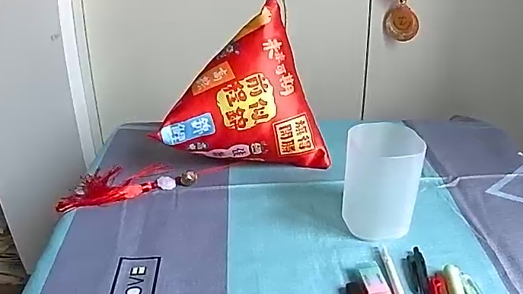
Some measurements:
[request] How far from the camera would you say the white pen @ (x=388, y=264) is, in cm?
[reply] From the lens, the white pen @ (x=388, y=264) is about 40.7 cm away.
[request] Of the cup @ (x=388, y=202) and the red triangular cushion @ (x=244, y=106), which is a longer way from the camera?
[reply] Comparing the red triangular cushion @ (x=244, y=106) and the cup @ (x=388, y=202), the more distant object is the red triangular cushion.
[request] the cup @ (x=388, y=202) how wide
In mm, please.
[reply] Side to side, the width of the cup @ (x=388, y=202) is about 70 mm.
